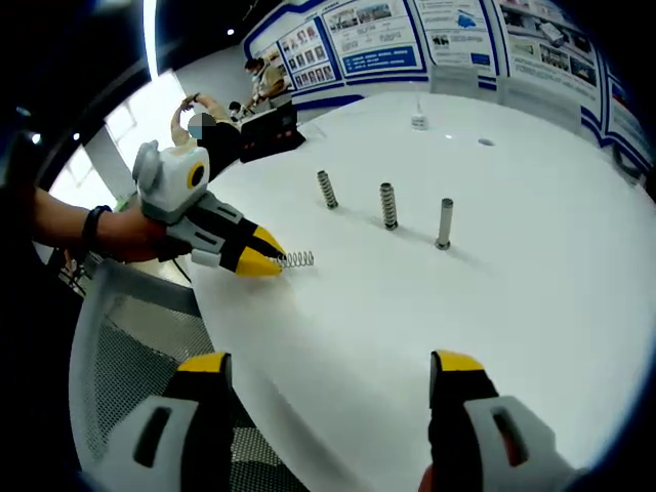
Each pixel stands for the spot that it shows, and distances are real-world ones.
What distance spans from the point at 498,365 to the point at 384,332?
0.107m

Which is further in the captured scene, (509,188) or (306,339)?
(509,188)

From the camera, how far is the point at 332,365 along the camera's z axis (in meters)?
0.165

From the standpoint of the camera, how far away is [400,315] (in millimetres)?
178

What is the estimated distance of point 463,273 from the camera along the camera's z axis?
18.2 cm

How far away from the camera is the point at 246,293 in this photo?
24.7 cm

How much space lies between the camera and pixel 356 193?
12.50 inches

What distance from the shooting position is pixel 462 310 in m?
0.160

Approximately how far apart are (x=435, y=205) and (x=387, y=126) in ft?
1.221

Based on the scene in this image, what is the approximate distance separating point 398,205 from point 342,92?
2989mm

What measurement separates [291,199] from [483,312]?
327 millimetres

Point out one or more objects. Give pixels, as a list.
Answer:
- mesh chair [124, 359]

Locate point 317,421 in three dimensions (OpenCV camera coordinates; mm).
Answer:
(-12, 135, 134)

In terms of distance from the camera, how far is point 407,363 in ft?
0.487

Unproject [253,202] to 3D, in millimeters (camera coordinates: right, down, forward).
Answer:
(-157, -103, 404)

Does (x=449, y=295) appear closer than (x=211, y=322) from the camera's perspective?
Yes

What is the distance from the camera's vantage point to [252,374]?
0.176 meters

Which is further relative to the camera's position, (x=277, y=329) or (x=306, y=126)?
(x=306, y=126)
